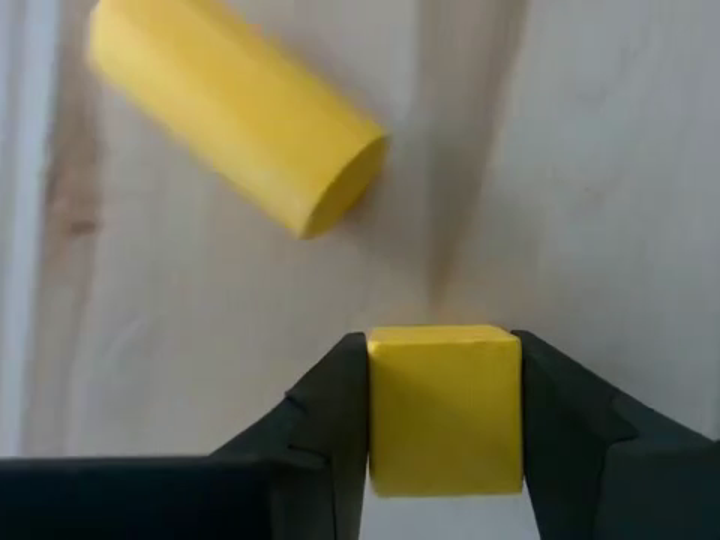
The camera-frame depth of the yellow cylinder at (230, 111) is 100 millimetres.
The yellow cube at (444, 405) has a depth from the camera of 89 millimetres.
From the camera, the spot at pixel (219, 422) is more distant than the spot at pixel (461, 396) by 38 millimetres.
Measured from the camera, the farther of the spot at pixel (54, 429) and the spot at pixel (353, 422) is the spot at pixel (54, 429).
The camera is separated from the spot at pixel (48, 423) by 131 millimetres.
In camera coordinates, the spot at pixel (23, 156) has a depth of 133 millimetres.
